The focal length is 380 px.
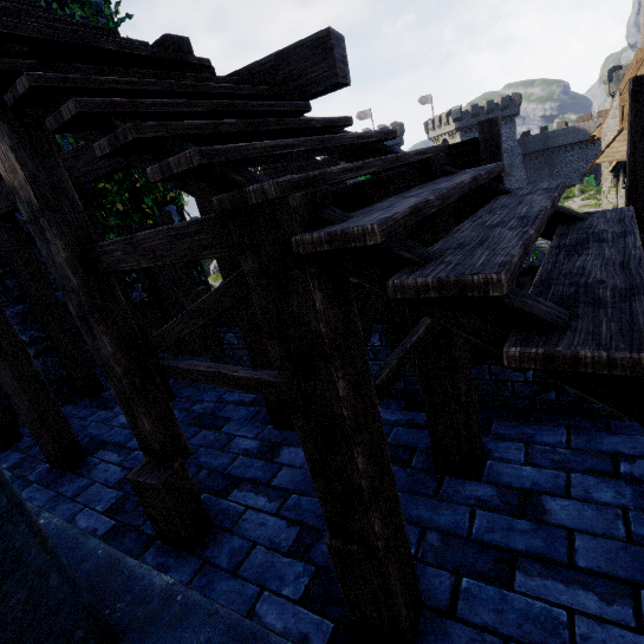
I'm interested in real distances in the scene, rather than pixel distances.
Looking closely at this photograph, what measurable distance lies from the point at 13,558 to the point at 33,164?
223cm

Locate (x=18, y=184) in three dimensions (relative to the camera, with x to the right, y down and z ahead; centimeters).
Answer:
(-195, -88, 246)

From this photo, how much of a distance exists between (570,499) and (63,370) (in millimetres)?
7917

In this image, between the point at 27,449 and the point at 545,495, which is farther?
the point at 27,449

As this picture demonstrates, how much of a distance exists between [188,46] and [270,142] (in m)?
2.35

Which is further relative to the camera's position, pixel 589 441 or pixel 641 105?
pixel 589 441

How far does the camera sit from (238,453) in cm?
435

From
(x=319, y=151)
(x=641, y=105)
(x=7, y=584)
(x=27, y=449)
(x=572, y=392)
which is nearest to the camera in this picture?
(x=7, y=584)

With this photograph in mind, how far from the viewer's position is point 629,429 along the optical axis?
128 inches

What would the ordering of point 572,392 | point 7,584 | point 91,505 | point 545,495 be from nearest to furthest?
point 7,584 < point 545,495 < point 572,392 < point 91,505

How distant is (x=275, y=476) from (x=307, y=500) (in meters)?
0.54

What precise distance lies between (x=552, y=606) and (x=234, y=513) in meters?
2.52

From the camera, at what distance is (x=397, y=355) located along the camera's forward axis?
214 cm

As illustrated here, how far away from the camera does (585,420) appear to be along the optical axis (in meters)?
3.47

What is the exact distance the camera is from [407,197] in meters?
1.64

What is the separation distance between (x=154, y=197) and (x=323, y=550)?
8.01m

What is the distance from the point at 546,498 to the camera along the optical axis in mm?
2857

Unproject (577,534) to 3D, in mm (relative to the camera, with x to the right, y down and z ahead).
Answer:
(1739, 1446, 2544)

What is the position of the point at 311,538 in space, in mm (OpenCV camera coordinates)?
(-84, 1753, 3057)

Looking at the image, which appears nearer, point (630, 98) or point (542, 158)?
point (630, 98)

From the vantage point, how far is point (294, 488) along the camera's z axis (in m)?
3.59

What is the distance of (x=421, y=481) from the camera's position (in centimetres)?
329

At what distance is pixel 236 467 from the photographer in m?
4.08
